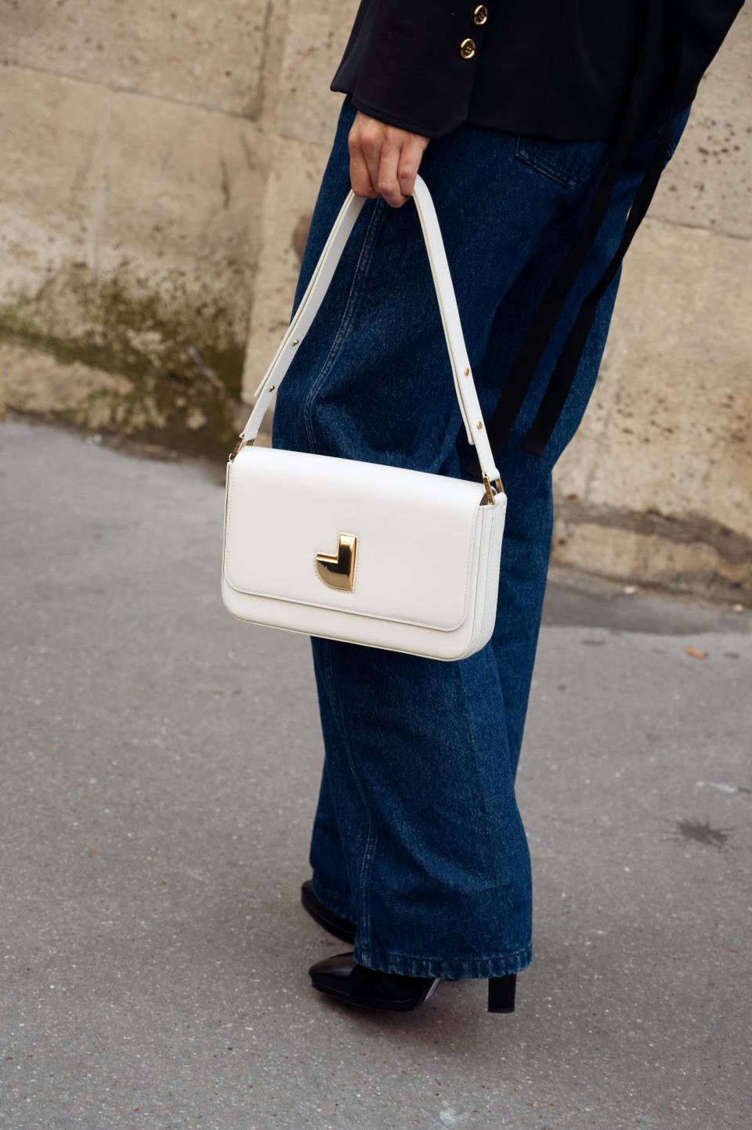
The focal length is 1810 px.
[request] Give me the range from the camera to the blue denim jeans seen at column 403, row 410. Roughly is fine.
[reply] about 1.8 m
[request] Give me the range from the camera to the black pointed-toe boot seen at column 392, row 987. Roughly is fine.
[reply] about 2.0 m
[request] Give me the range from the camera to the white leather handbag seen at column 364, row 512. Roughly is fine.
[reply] about 1.8 m
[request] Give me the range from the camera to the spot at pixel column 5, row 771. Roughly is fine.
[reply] about 2.4 m
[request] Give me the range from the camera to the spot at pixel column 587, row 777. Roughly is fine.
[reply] about 2.7 m
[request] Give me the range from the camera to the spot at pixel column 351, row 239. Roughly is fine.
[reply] about 1.8 m
